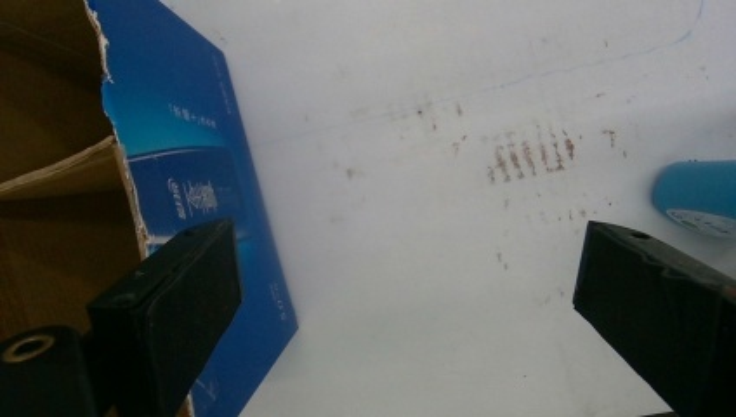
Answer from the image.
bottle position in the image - [700, 197]
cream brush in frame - no
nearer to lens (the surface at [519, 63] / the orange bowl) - no orange bowl in view
